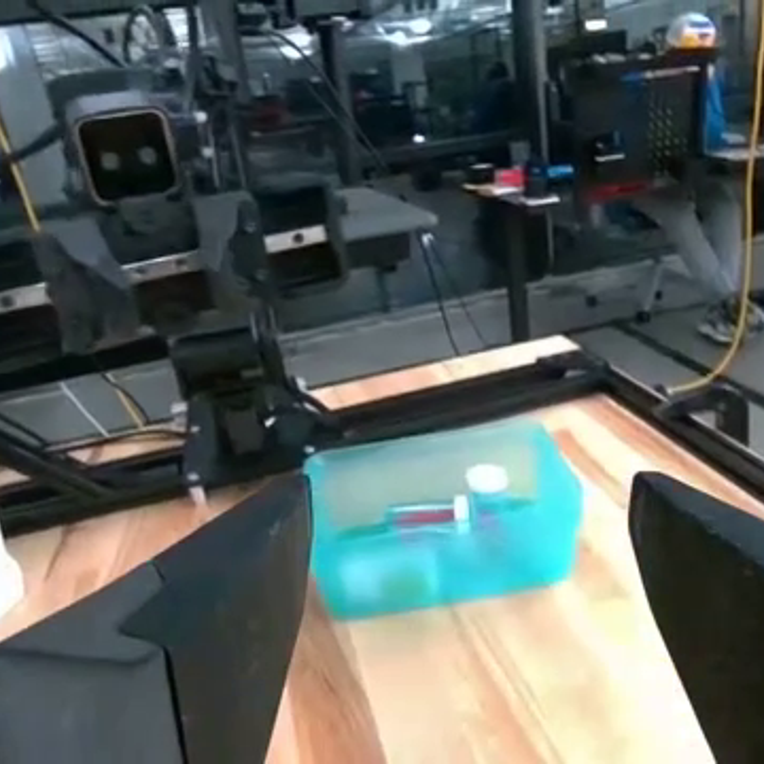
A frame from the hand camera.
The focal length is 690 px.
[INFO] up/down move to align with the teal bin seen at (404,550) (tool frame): Down 0.192 m.
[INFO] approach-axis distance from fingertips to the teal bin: 0.267 m.
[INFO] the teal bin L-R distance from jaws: Left 0.018 m.
